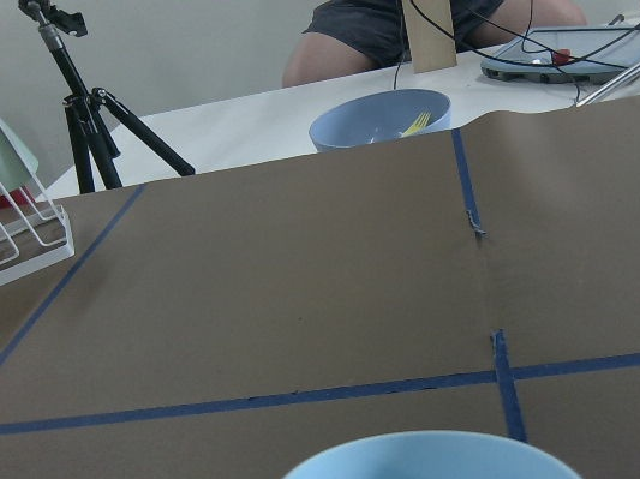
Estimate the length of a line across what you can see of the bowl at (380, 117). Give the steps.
True size ≈ 19.6 cm
Opposite edges: (308, 131), (450, 103)
Apparent size = √((450 - 308)² + (131 - 103)²) = 145 px
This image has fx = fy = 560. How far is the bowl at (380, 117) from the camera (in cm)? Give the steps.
Distance = focal length · true size / apparent size = 560 · 19.6 / 145 = 75.7 cm
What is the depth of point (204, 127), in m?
1.152
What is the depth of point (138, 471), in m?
0.332
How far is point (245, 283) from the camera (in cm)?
47.5
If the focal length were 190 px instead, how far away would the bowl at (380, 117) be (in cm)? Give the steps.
Distance = focal length · true size / apparent size = 190 · 19.6 / 145 = 25.7 cm
